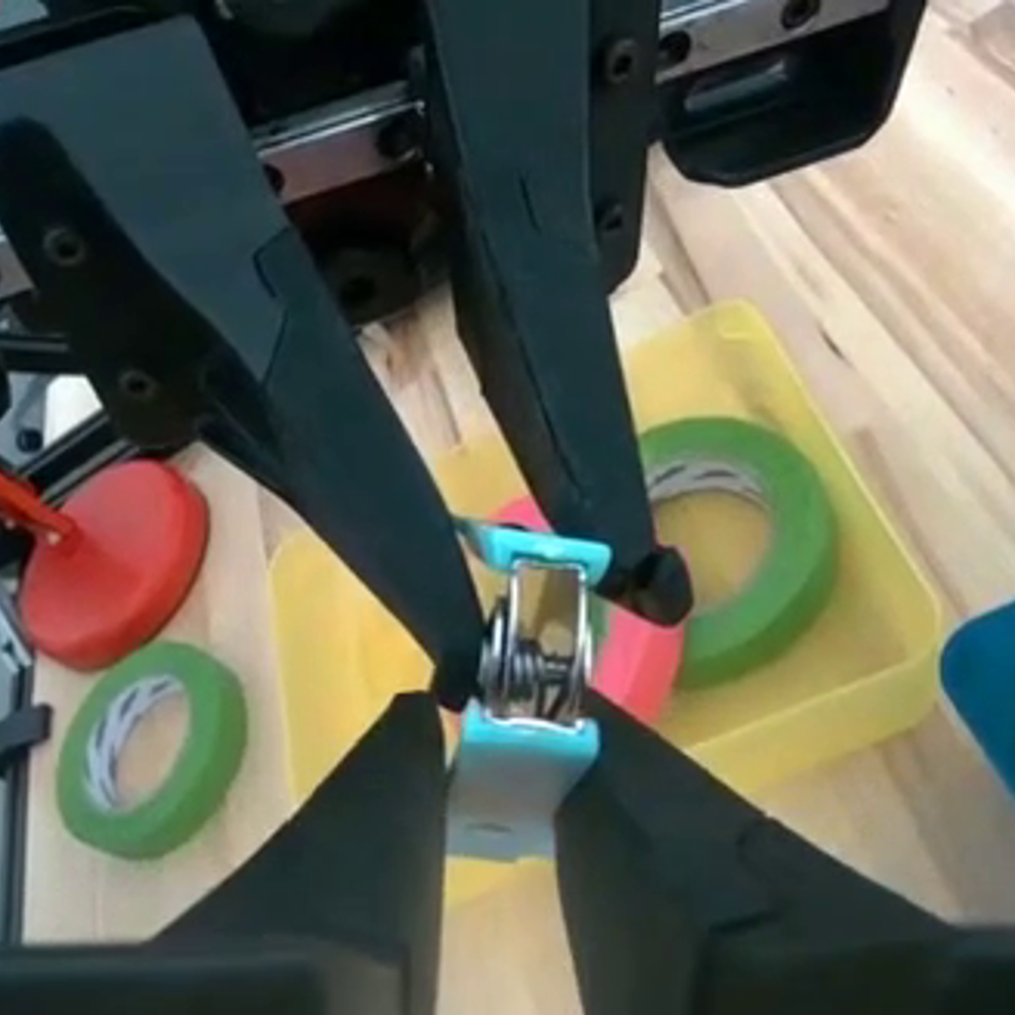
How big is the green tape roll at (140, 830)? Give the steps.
True size ~ 11.8 cm
Edges: (103, 849), (203, 649)
Size in the image = sqrt((203 - 103)**2 + (849 - 649)**2) = 224 px
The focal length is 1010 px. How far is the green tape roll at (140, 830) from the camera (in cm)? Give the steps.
Depth = focal length * true size / size in the image = 1010 * 11.8 / 224 = 53.2 cm
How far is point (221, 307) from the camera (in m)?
0.108
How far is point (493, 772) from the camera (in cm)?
9.2
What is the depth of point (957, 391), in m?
0.421
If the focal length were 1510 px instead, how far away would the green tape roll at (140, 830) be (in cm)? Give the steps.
Depth = focal length * true size / size in the image = 1510 * 11.8 / 224 = 79.5 cm
